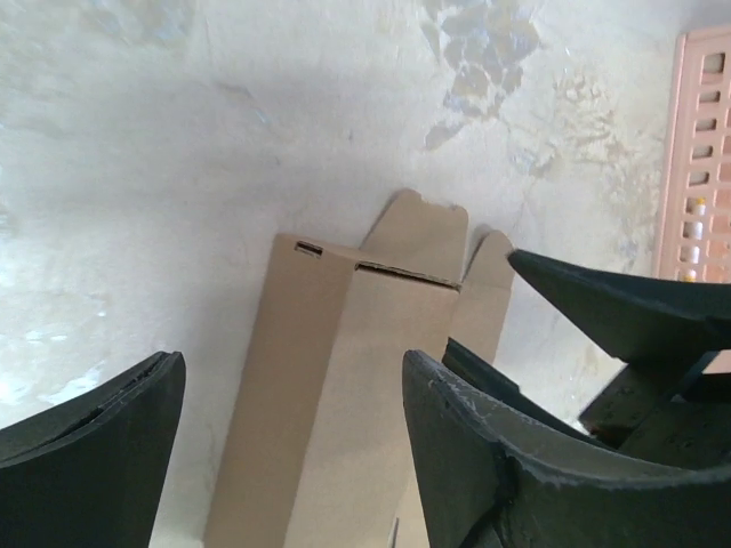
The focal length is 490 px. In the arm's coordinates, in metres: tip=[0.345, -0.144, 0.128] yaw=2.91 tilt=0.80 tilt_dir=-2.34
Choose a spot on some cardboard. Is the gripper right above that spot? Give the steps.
Cardboard: at (318, 465)
Going straight down, the gripper lands at: (195, 294)
Gap right in the picture: about 0.023 m
Gap up in the picture: about -0.053 m
Picture right, in the arm's axes = (cos(yaw), sin(yaw)) = (cos(2.91), sin(2.91)) = (-0.973, 0.230)
Picture up, in the arm's axes = (-sin(yaw), cos(yaw)) = (-0.230, -0.973)
Move = gap right * picture right + gap up * picture up = 0.023 * (-0.973, 0.230) + (-0.053) * (-0.230, -0.973) = (-0.010, 0.057) m
Goal = tip + move = (0.345, -0.144) + (-0.010, 0.057) = (0.335, -0.087) m
Length of the move = sqrt((-0.010)^2 + 0.057^2) = 0.058 m
Lined up (within 0.02 m)? 0.058 >= 0.02, so no
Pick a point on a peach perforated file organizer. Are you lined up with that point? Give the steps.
Peach perforated file organizer: at (724, 234)
Going straight down, the gripper lands at: (195, 294)
Gap right in the picture: about 0.414 m
Gap up in the picture: about 0.021 m
Picture right, in the arm's axes = (cos(yaw), sin(yaw)) = (cos(2.91), sin(2.91)) = (-0.973, 0.230)
Picture up, in the arm's axes = (-sin(yaw), cos(yaw)) = (-0.230, -0.973)
Move = gap right * picture right + gap up * picture up = 0.414 * (-0.973, 0.230) + 0.021 * (-0.230, -0.973) = (-0.408, 0.075) m
Goal = tip + move = (0.345, -0.144) + (-0.408, 0.075) = (-0.063, -0.069) m
Length of the move = sqrt((-0.408)^2 + 0.075^2) = 0.415 m
Lined up (within 0.02 m)? 0.415 >= 0.02, so no
